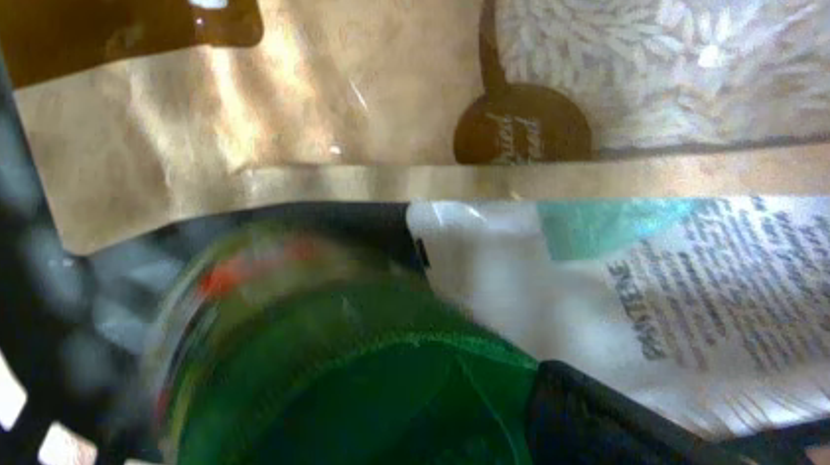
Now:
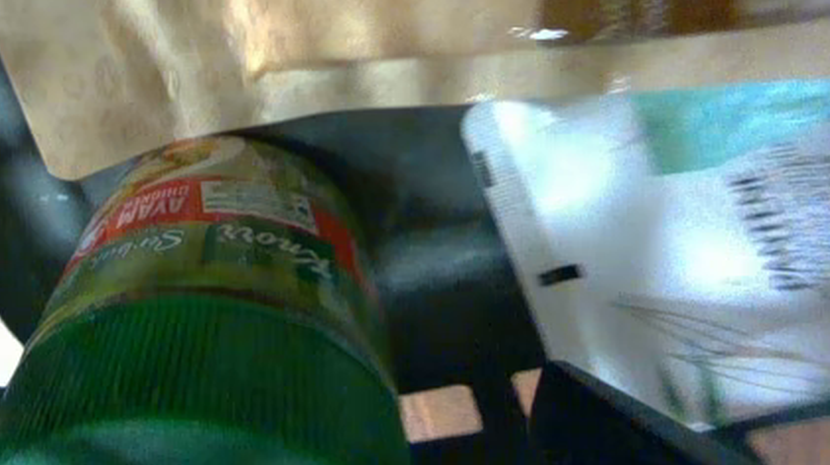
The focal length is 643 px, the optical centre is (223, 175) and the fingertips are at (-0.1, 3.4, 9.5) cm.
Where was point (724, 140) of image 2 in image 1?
[602, 238]
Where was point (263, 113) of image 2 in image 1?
[244, 200]
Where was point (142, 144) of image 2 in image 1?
[143, 224]
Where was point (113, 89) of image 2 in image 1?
[120, 179]
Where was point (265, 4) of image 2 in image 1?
[247, 117]
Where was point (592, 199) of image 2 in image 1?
[508, 279]
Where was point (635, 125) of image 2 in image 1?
[539, 223]
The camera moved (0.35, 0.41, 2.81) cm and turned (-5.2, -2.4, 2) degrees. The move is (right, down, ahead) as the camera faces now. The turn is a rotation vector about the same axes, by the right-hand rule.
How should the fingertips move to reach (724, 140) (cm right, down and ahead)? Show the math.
Same point in image 1: (602, 238)
Lens distortion: small
Corrected for the turn = (602, 238) rotated by (5.2, 2.4, -2) degrees = (639, 166)
Parallax in x = 639 - 724 = -85 px
Pixels from centre = 639 - 223 = 416 px
Depth = (focal length * move right - pixels from centre * move ahead) / parallax = (643 * 0.35 - 416 * 2.81) / (-85) = (225.05 - 1168.96) / (-85) = -943.91 / (-85) = 11.1 cm
Right of the camera ~ 8.8 cm
Down from the camera ~ -0.6 cm
From the fingertips = (right, down, depth) - fingertips = (8.8, -0.6, 11.1) - (-0.1, 3.4, 9.5) = (8.9, -4.0, 1.6) cm
Between the fingers? no
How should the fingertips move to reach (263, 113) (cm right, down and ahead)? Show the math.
Same point in image 1: (244, 200)
Lens distortion: small
Corrected for the turn = (244, 200) rotated by (5.2, 2.4, -2) degrees = (271, 140)
Parallax in y = 140 - 113 = 27 px
Pixels from centre = 140 - 175 = -35 px
Depth = (focal length * move down - pixels from centre * move ahead) / parallax = (643 * 0.41 - (-35) * 2.81) / 27 = (263.63 - (-98.35)) / 27 = 361.98 / 27 = 13.4 cm
Right of the camera = (x - centre x) * depth / focal length = (263 - 223) * 13.4 / 643 = 0.8 cm
Down from the camera = (y - centre y) * depth / focal length = (113 - 175) * 13.4 / 643 = -1.3 cm
From the fingertips = (right, down, depth) - fingertips = (0.8, -1.3, 13.4) - (-0.1, 3.4, 9.5) = (0.9, -4.7, 3.9) cm
Between the fingers? no
